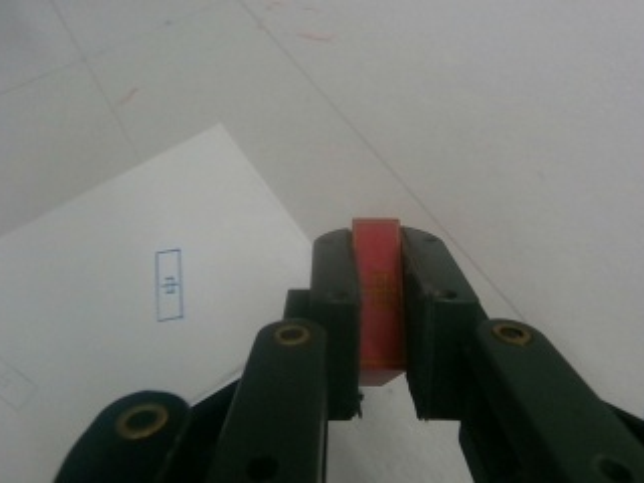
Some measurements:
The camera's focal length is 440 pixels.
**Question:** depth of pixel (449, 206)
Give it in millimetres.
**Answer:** about 184 millimetres

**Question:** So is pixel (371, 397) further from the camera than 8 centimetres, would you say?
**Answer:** yes

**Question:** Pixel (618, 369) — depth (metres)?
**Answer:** about 0.150 metres

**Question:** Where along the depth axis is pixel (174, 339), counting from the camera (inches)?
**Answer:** about 6.4 inches

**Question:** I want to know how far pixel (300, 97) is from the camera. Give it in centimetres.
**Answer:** about 21.7 centimetres

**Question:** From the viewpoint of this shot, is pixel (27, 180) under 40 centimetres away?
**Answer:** yes

